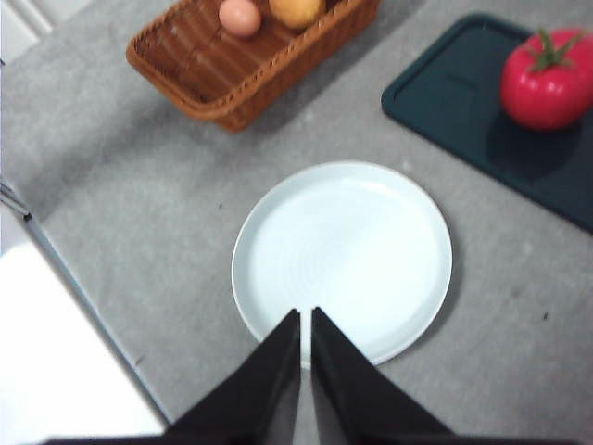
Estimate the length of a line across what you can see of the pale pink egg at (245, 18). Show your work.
True size ≈ 4.9 cm
Opposite edges: (220, 18), (260, 18)
Size in the image = 260 − 220 = 40 px
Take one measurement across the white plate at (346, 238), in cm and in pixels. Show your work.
True size ≈ 18.6 cm
Opposite edges: (231, 268), (451, 259)
Size in the image = √((451 − 231)² + (268 − 259)²) = 220 px
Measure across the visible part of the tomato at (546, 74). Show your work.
True size ≈ 7.8 cm
Opposite edges: (546, 32), (546, 130)
Size in the image = 130 − 32 = 98 px
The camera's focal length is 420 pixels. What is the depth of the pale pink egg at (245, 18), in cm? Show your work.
Distance from the camera = focal length × true size / size in the image = 420 × 4.9 / 40 = 51.5 cm
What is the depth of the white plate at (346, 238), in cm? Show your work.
Distance from the camera = focal length × true size / size in the image = 420 × 18.6 / 220 = 35.5 cm
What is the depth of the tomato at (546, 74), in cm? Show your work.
Distance from the camera = focal length × true size / size in the image = 420 × 7.8 / 98 = 33.4 cm
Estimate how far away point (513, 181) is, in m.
0.357
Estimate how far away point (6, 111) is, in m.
0.603
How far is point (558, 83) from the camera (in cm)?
32.6
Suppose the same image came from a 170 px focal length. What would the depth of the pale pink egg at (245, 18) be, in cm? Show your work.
Distance from the camera = focal length × true size / size in the image = 170 × 4.9 / 40 = 20.8 cm
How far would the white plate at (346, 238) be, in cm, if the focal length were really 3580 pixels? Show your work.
Distance from the camera = focal length × true size / size in the image = 3580 × 18.6 / 220 = 302.7 cm
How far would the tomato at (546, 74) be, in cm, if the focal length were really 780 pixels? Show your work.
Distance from the camera = focal length × true size / size in the image = 780 × 7.8 / 98 = 62.1 cm
